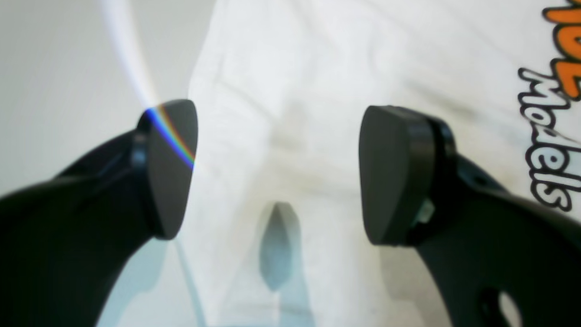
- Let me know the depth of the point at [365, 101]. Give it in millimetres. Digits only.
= 211
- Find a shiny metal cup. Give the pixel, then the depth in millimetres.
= No shiny metal cup in view
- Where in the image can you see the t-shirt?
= [356, 55]
